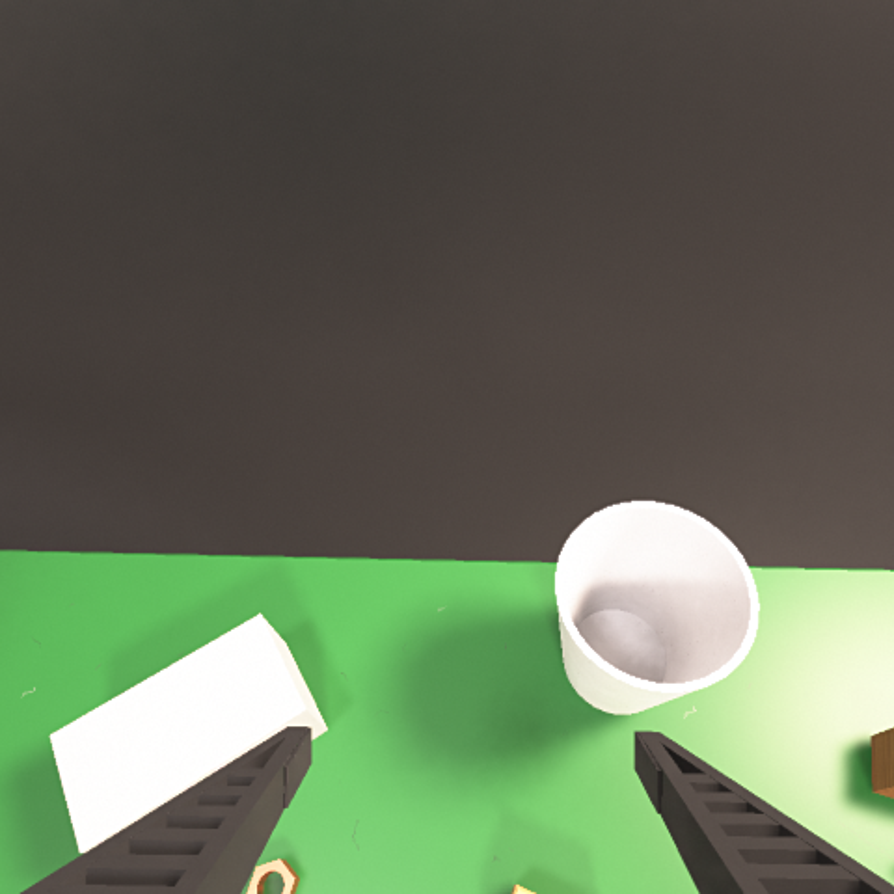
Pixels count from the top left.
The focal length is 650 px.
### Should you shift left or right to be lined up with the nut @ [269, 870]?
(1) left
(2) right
1

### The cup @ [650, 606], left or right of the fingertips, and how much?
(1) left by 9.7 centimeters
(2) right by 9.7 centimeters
2

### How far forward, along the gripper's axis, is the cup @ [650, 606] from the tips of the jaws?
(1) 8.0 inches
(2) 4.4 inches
1

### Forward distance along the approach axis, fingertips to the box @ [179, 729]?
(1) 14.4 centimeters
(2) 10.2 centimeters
1

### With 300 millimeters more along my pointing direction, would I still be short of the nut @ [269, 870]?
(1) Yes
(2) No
2

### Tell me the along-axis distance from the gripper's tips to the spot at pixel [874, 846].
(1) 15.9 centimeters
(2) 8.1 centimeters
1

